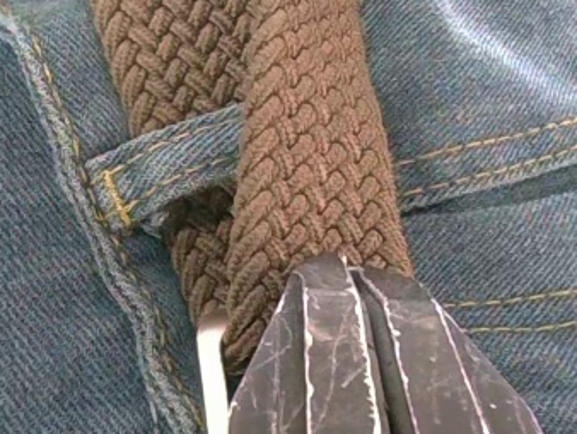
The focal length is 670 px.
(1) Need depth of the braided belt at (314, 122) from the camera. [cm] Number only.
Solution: 10.0
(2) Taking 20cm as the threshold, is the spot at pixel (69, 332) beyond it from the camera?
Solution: No.
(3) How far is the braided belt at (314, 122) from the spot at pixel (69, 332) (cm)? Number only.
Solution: 4.8
